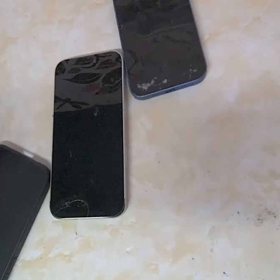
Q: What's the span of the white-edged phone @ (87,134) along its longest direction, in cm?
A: about 14.6 centimeters
